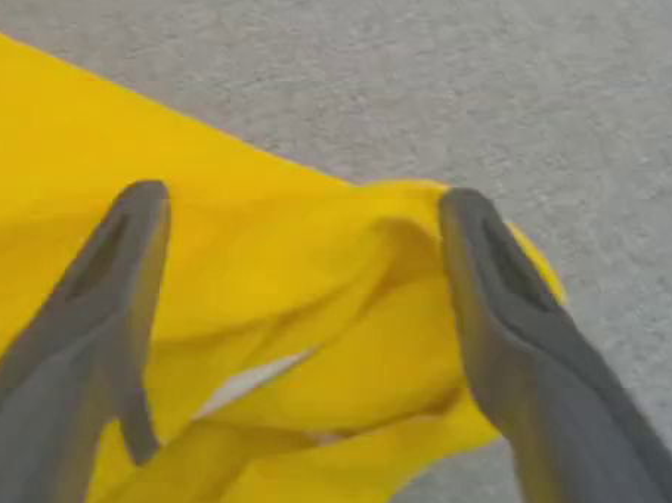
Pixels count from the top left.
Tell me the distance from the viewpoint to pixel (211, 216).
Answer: 16 cm
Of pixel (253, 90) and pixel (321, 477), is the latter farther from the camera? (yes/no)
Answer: no
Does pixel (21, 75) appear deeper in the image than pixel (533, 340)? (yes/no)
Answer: yes
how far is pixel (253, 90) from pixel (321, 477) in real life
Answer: 10 cm
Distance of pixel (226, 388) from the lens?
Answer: 15 cm
